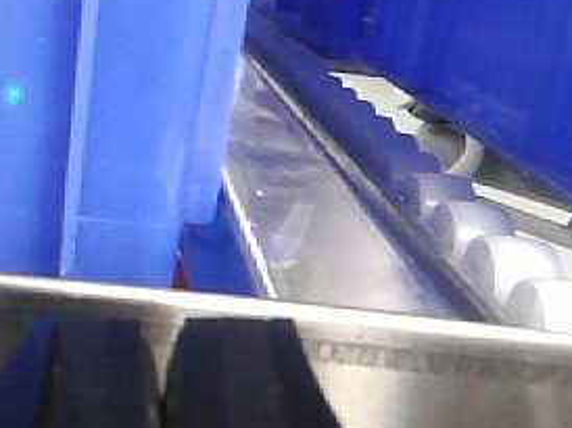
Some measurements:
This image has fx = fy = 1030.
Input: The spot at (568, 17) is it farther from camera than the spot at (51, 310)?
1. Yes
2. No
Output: 1.
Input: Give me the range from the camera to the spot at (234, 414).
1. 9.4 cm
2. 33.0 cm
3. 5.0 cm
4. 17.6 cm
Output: 1.
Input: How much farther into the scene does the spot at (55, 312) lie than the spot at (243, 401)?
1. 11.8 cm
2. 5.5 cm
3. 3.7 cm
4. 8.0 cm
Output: 4.
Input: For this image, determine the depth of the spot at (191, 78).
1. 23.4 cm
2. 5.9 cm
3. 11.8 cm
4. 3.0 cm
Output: 1.
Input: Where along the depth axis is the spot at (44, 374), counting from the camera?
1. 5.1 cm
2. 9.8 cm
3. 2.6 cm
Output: 2.
